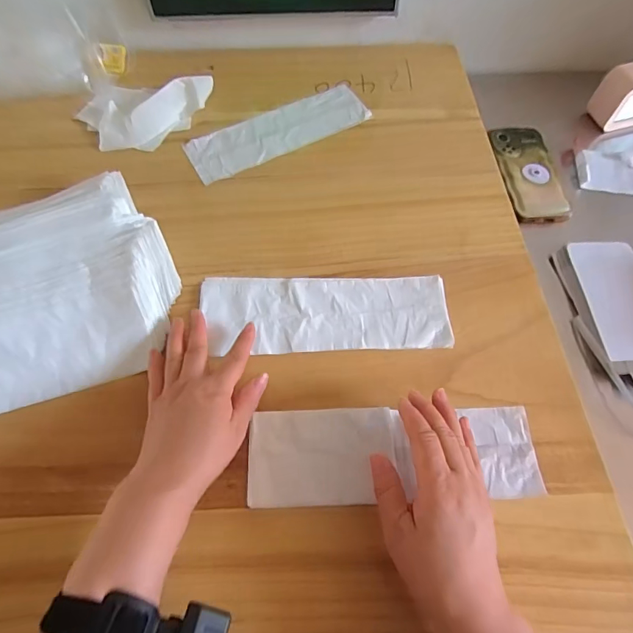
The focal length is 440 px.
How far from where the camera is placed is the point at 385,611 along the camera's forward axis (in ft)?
1.10

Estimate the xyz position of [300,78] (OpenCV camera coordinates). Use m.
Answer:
(-0.023, -0.336, 0.626)

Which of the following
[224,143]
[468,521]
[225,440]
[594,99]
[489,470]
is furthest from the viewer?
[594,99]

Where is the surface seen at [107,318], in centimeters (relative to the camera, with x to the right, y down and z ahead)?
(-20.1, 0.1, 42.6)

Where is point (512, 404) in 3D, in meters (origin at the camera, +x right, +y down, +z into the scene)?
(0.185, 0.083, 0.419)

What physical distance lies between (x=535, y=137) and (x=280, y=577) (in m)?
0.64

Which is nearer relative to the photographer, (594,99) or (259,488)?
(259,488)

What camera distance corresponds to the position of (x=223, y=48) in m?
0.65

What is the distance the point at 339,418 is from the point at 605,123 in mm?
604

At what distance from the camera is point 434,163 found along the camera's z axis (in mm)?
560

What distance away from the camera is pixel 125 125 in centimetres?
55.5

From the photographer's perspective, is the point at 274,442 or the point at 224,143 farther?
the point at 224,143

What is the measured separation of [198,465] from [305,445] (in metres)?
0.10

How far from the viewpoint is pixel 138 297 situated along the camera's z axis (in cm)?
42.3

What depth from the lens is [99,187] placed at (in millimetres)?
470

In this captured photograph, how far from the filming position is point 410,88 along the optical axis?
62.9cm

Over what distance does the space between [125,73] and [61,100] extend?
3.50 inches

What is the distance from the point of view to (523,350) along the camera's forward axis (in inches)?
17.39

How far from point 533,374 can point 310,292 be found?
0.771 ft

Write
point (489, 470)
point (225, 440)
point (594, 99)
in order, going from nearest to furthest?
point (225, 440)
point (489, 470)
point (594, 99)

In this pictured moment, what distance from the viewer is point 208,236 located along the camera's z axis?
50.0 centimetres

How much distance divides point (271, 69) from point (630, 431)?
640 millimetres

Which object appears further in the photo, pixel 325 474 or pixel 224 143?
pixel 224 143
